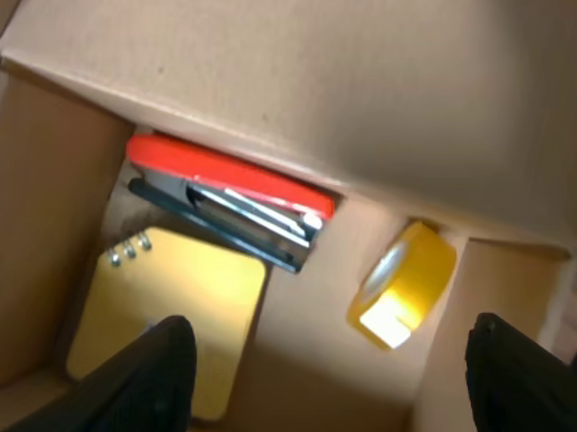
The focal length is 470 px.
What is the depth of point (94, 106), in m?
0.202
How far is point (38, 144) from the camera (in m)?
0.174
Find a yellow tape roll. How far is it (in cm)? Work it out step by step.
Pixel: (405, 283)
Edge pixels: (366, 335), (441, 238)
Span in pixels = sqrt((441 - 366)**2 + (335 - 238)**2) = 123 px
Actual span ~ 5.2 cm
Depth = focal length * actual span / span in pixels = 470 * 5.2 / 123 = 19.9 cm
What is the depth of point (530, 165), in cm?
14.4
